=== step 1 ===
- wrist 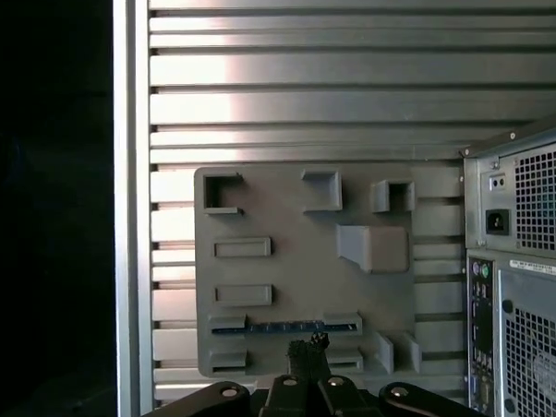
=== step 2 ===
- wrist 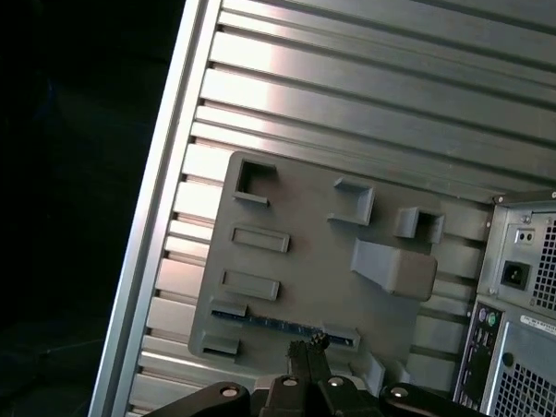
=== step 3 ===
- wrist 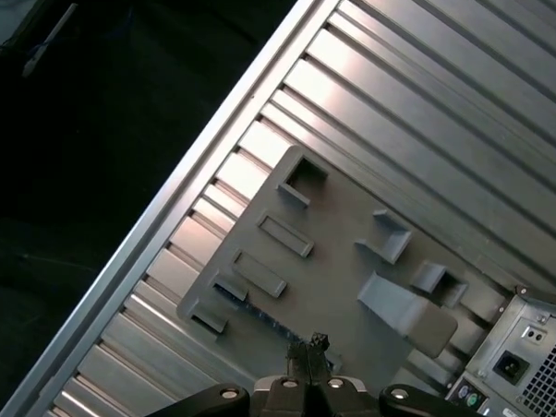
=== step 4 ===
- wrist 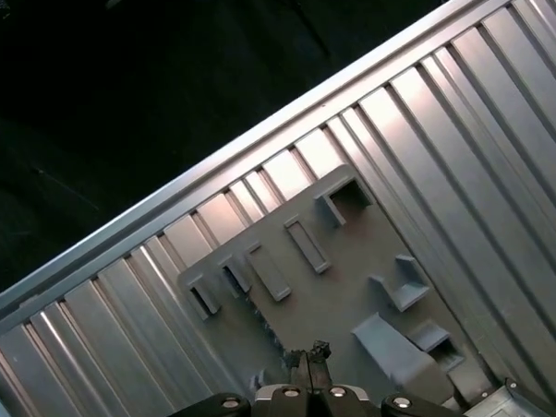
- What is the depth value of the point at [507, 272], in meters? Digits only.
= 0.367
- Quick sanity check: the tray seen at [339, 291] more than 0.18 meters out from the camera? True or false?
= true
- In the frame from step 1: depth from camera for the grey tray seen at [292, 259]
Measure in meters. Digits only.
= 0.364
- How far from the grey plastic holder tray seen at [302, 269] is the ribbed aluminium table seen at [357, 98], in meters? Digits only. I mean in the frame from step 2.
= 0.183
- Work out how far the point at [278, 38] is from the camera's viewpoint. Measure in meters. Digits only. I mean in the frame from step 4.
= 1.194
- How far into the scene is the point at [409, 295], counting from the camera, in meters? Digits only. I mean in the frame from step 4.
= 0.333
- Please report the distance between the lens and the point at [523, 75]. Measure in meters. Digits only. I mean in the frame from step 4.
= 0.376
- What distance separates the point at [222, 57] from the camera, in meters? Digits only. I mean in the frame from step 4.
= 1.190
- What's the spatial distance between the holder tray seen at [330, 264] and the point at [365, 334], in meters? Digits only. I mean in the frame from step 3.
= 0.079
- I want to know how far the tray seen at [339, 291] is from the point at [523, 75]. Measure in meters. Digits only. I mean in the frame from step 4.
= 0.295
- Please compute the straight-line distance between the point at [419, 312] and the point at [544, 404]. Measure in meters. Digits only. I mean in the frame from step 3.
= 0.162
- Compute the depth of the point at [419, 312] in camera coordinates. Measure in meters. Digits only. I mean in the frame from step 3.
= 0.226
